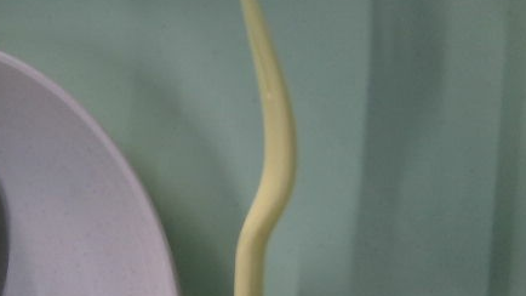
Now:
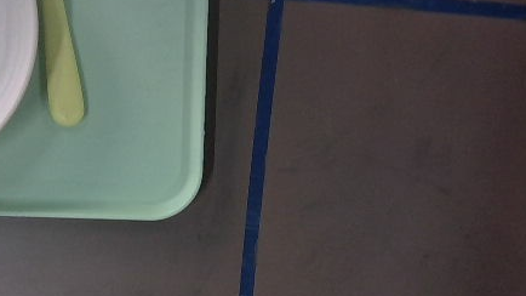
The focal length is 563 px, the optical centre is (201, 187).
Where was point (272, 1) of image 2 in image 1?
out of view
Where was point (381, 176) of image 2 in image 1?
out of view
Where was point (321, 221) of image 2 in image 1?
out of view
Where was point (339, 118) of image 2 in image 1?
out of view
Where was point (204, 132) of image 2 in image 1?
out of view
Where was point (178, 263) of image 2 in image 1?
out of view
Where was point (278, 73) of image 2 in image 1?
out of view
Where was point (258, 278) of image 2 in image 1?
out of view
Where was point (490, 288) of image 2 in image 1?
out of view
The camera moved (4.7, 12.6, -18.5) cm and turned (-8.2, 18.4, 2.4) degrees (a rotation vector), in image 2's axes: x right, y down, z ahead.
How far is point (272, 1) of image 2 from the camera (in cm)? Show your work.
Match in image 1: out of view, so can't triangulate
Depth ≈ 36.2 cm
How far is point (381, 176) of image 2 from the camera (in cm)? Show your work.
Match in image 1: out of view, so can't triangulate
Depth ≈ 38.2 cm
